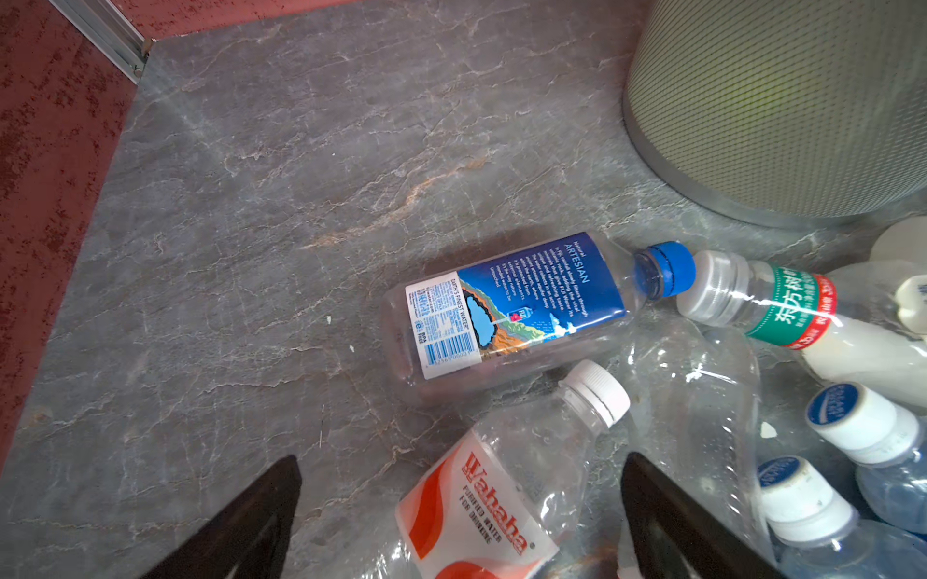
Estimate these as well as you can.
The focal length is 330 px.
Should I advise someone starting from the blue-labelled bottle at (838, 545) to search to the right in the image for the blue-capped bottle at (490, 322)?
no
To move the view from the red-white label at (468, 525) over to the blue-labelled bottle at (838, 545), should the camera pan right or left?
right
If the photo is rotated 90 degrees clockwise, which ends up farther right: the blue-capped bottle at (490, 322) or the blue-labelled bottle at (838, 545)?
the blue-capped bottle
